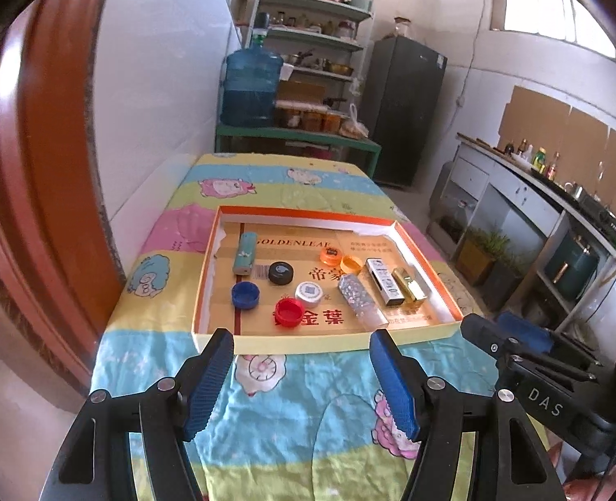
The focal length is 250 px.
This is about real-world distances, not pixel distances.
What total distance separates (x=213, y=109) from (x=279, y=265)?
2.782ft

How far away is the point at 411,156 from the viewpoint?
87.96 inches

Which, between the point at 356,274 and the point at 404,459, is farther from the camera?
the point at 356,274

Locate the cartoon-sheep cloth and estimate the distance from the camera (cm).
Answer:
(316, 436), 16.5 cm

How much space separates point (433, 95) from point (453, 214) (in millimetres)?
1250

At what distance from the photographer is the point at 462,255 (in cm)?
134.0

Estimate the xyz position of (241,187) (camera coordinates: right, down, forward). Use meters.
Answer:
(-0.140, -0.134, 0.511)

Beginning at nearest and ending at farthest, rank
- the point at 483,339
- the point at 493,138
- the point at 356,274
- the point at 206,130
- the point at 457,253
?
the point at 483,339
the point at 356,274
the point at 206,130
the point at 457,253
the point at 493,138

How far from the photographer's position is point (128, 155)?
24.4 cm

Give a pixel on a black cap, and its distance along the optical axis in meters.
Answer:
(281, 272), 0.294 meters

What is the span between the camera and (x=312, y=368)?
21.8 centimetres

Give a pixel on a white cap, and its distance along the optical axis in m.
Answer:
[309,291], 0.278 m

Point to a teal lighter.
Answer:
[243,254]

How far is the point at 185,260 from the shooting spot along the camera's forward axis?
0.302m

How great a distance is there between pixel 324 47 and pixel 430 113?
3.876 feet

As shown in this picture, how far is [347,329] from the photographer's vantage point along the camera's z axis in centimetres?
26.1

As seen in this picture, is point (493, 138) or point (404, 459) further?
point (493, 138)

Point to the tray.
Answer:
(209, 272)

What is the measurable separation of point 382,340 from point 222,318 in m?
0.186

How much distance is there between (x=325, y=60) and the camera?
6.001 feet

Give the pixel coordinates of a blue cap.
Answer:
[245,295]

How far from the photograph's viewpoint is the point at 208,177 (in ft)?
1.753

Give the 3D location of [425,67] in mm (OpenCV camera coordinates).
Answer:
(1039, -1643, 1645)
